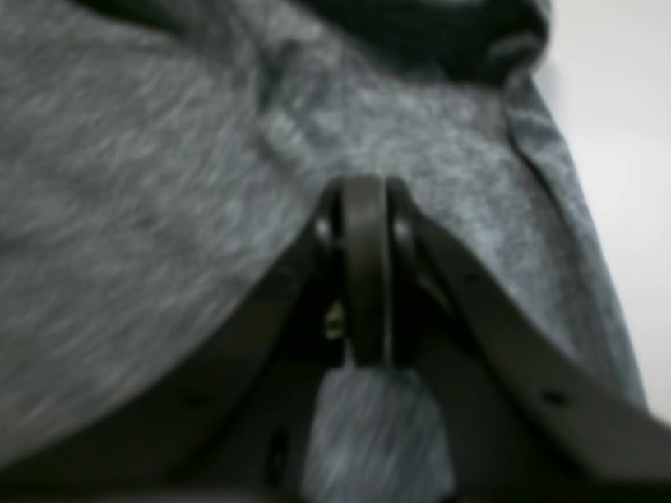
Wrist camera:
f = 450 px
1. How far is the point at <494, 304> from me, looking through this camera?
Roughly 7.4 centimeters from the viewpoint.
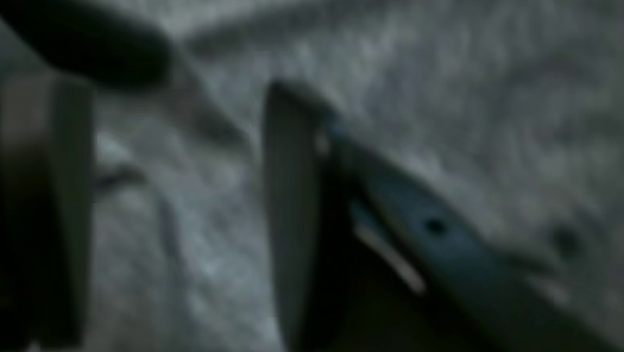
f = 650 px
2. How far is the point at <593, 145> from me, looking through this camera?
Roughly 19.6 centimeters from the viewpoint.
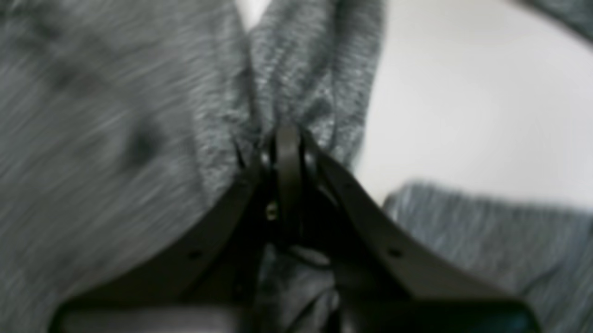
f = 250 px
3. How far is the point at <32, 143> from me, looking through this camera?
Roughly 13.3 centimeters from the viewpoint.
